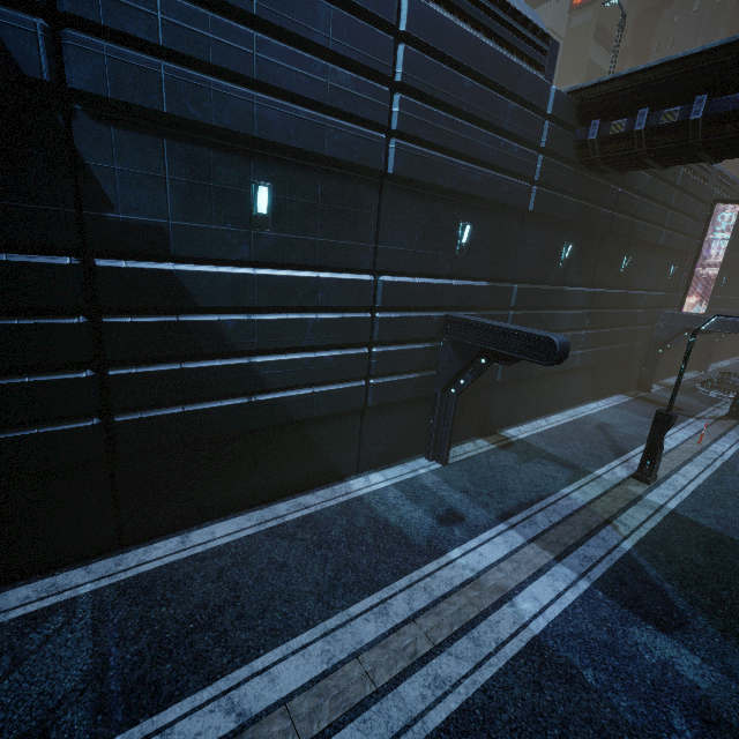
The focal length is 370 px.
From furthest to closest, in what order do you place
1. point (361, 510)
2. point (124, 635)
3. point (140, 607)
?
point (361, 510)
point (140, 607)
point (124, 635)

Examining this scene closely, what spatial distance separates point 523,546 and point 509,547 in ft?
1.21

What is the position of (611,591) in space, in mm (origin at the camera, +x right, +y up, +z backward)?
(5130, -4714, -7836)

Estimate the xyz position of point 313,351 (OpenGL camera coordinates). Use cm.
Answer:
(-138, 44, -910)

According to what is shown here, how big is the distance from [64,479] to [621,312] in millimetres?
22420

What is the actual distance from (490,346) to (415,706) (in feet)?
25.3

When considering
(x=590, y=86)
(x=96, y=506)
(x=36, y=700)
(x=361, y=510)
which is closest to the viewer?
(x=36, y=700)

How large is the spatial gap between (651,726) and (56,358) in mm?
10936

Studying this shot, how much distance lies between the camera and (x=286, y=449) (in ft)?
31.3

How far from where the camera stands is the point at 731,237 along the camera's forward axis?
84.7 ft

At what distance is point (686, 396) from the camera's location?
22469mm

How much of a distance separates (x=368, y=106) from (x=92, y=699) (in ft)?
37.7

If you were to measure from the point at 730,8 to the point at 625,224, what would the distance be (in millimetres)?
59854

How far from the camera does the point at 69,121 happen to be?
579cm

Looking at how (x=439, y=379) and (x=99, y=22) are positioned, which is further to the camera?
(x=439, y=379)

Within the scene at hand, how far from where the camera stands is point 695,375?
2809 centimetres

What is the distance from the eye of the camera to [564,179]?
12.9 m

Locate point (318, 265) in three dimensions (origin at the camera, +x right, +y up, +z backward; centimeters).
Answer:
(-120, 245, -865)

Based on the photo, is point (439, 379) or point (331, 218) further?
point (439, 379)

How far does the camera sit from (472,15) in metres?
9.48

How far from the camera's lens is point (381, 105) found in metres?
8.25

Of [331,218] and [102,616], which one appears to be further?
[331,218]

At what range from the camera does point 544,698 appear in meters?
5.75
